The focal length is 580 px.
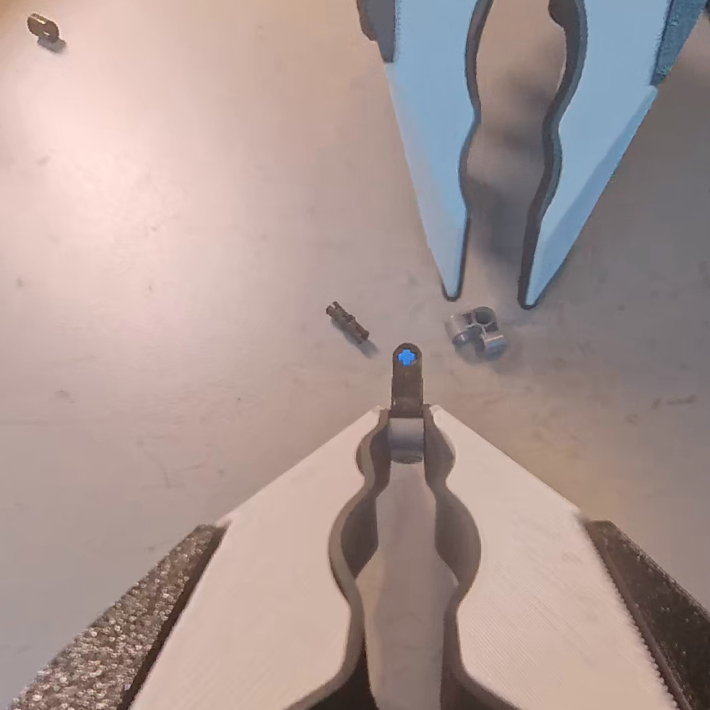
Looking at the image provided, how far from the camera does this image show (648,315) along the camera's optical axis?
0.641 ft

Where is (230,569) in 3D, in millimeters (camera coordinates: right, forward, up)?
(-18, 85, -33)

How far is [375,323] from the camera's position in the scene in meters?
0.200

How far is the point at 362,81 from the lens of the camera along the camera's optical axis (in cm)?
26.2

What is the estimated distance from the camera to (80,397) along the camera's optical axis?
0.193m

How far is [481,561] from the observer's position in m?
0.083

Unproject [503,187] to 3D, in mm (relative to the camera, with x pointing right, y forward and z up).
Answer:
(57, 229, 59)

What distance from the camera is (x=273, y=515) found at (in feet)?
0.319

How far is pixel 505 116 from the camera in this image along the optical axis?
0.249m

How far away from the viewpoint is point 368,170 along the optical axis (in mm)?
237

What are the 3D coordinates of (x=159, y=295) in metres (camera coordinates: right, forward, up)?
(-0.063, 0.212, 0.016)

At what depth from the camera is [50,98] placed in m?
0.264
